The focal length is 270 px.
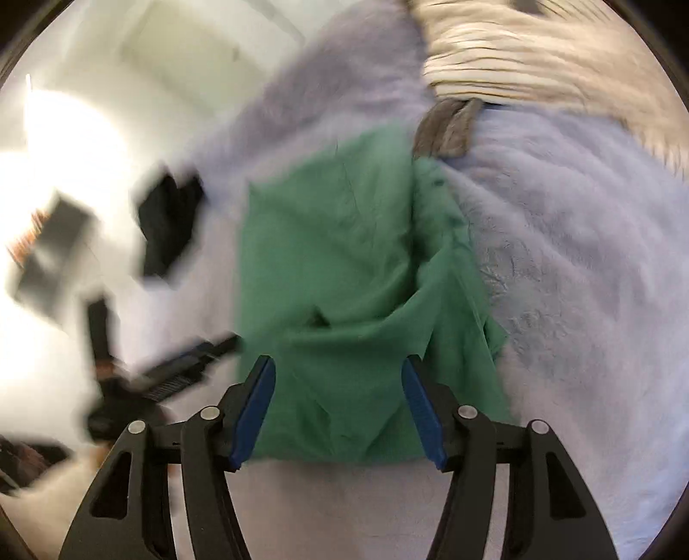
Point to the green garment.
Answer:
(345,280)

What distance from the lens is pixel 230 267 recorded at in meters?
0.417

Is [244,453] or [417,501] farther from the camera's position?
[417,501]

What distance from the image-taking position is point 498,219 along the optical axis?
223 mm

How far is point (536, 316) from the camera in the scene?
17.5 cm

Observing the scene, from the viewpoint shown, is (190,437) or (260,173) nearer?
(190,437)

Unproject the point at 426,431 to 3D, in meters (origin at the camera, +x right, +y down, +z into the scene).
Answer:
(0.030, 0.047, 0.078)

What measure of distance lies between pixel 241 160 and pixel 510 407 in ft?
2.379

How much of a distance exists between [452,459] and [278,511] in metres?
0.268

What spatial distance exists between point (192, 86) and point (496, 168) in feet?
8.952

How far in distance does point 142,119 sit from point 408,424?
101.83 inches

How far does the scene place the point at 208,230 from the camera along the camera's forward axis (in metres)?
0.543

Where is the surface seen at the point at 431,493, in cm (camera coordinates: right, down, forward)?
(7.2, 15.5, 15.3)

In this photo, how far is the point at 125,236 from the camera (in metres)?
1.303

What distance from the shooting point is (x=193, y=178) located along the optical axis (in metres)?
0.592

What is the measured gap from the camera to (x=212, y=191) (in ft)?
2.060

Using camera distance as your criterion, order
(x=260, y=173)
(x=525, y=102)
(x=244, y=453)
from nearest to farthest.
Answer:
(x=244, y=453), (x=525, y=102), (x=260, y=173)

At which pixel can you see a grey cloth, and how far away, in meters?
(448,125), 0.282 meters

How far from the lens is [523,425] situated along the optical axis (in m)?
0.148
